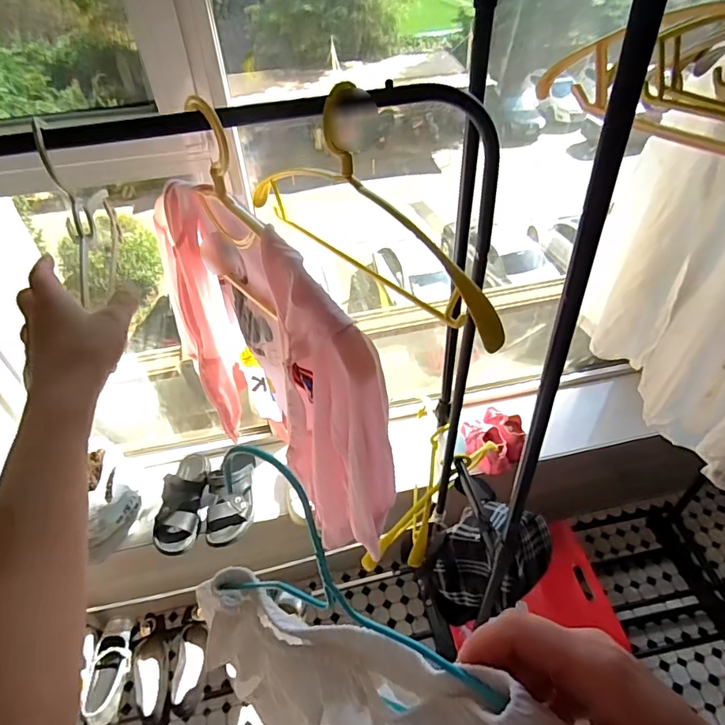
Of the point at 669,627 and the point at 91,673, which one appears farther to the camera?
the point at 669,627

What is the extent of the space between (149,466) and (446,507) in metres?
0.824

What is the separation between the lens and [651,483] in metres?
1.727

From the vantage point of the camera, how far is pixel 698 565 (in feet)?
4.499

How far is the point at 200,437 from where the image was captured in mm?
1412

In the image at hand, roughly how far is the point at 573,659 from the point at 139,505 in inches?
48.46

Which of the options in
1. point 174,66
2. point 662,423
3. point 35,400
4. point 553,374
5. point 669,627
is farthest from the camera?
point 669,627

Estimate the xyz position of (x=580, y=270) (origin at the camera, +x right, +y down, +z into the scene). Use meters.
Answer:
(0.180, -0.076, 0.409)

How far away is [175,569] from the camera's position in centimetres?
142.1

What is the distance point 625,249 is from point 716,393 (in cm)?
31.7

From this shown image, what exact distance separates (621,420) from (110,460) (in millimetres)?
1433

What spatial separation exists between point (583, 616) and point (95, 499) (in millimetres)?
1241

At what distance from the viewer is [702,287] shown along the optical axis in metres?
0.866

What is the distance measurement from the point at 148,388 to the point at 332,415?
1.388 meters

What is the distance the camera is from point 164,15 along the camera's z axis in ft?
2.316

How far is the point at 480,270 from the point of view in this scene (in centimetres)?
59.1

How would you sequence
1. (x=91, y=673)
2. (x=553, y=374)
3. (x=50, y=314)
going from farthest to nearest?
(x=91, y=673)
(x=553, y=374)
(x=50, y=314)

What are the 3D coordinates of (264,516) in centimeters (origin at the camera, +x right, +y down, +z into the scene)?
(-24.6, 39.0, 124.9)

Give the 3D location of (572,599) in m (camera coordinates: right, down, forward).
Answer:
(0.570, 0.641, 1.340)

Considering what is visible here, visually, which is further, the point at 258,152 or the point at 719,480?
the point at 258,152

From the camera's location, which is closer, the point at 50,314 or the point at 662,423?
the point at 50,314

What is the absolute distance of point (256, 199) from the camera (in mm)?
642

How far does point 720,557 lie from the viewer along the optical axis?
1.504 meters
